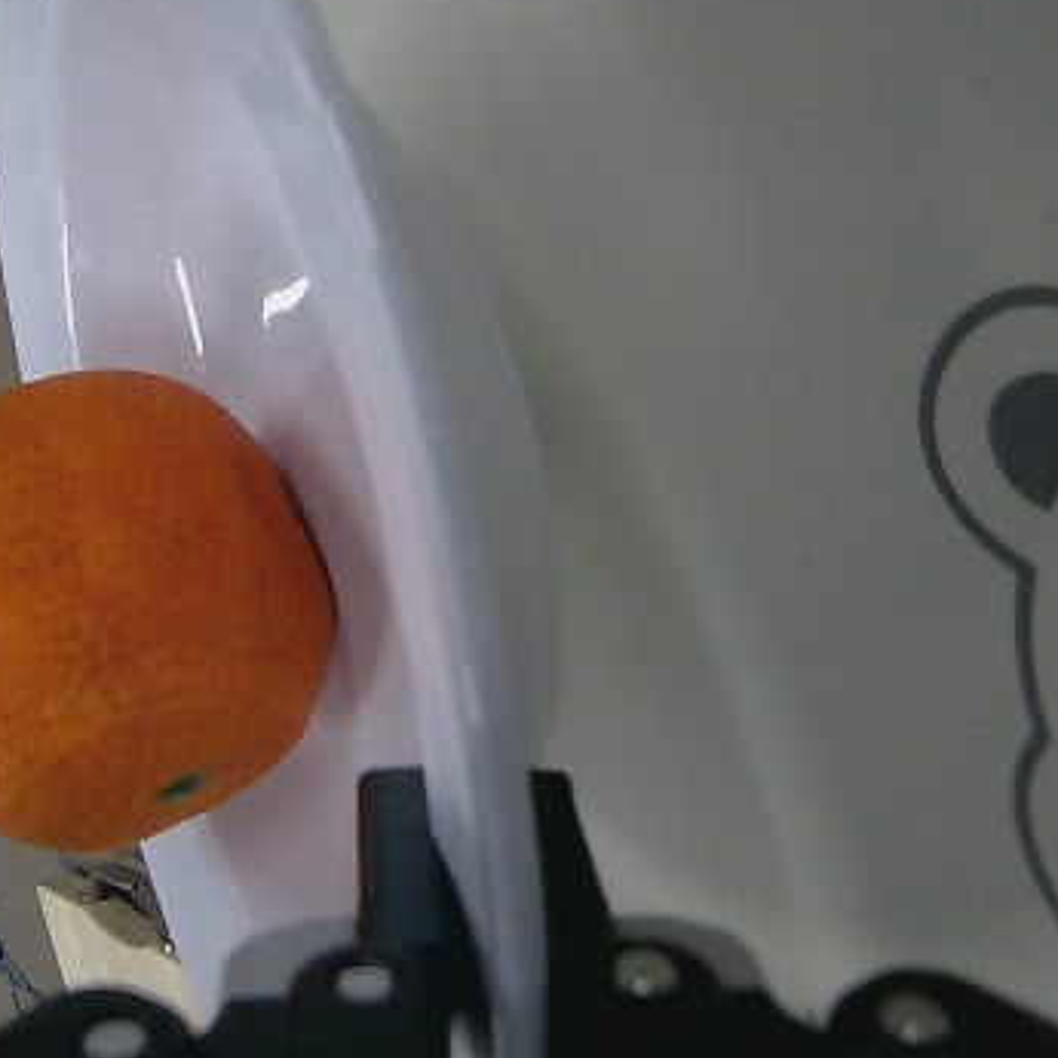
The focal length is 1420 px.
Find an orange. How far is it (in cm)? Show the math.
Pixel: (102, 590)
Edge pixels: (5, 390), (193, 813)
Apparent size = √((193 − 5)² + (813 − 390)²) = 463 px
Actual size ≈ 5.9 cm
Depth = focal length × actual size ÷ apparent size = 1420 × 5.9 ÷ 463 = 18.1 cm
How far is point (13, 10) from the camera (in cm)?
23.2
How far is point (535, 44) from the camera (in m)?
0.218
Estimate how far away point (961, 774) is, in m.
0.182
